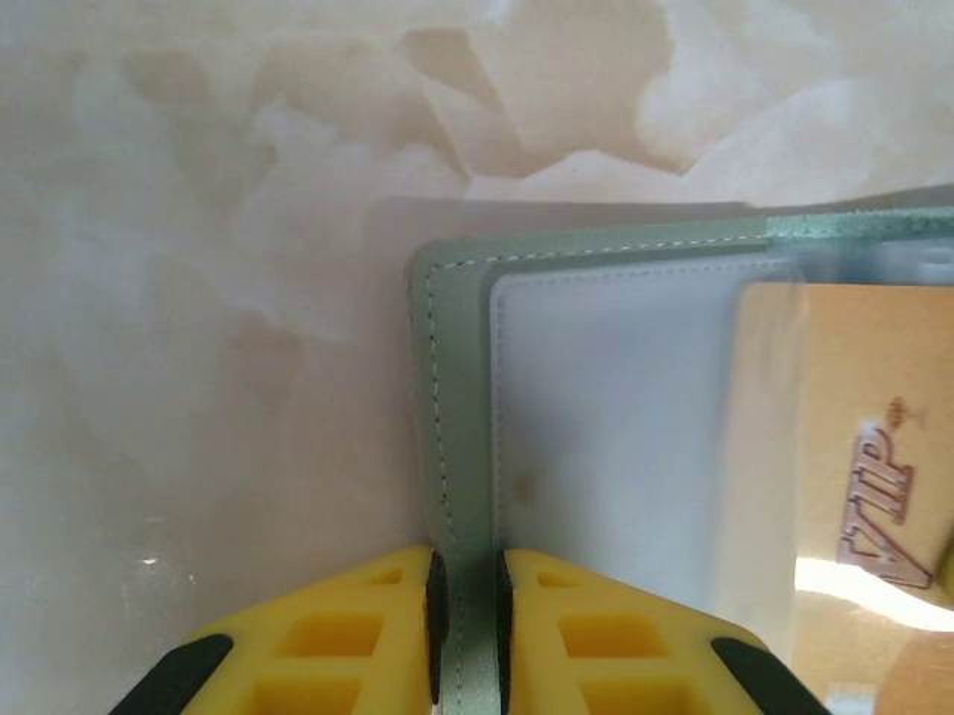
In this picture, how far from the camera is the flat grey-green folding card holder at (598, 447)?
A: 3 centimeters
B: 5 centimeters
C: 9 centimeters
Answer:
C: 9 centimeters
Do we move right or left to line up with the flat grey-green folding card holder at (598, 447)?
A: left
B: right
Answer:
B: right
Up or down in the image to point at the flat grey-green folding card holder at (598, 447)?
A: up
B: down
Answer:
A: up
